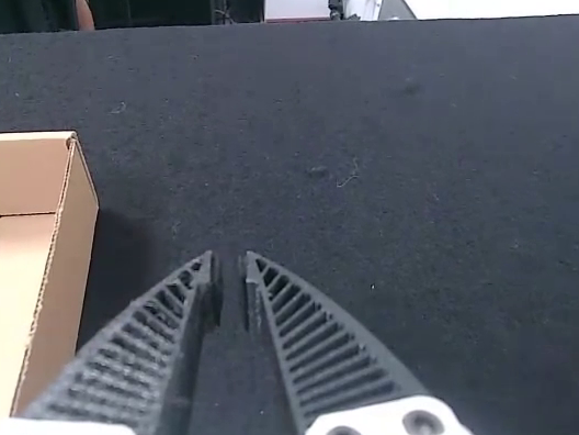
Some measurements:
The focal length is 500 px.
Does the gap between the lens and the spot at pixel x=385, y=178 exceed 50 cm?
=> Nope
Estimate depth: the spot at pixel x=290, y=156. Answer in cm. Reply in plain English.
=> It's about 30.3 cm away.
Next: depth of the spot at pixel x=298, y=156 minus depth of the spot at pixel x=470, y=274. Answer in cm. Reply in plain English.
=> About 5.2 cm further away.
